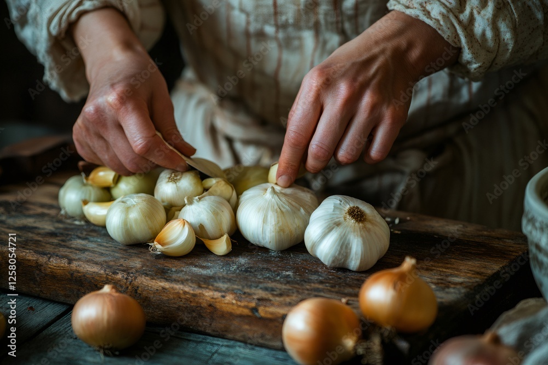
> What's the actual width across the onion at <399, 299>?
My estimate is 5.0 cm.
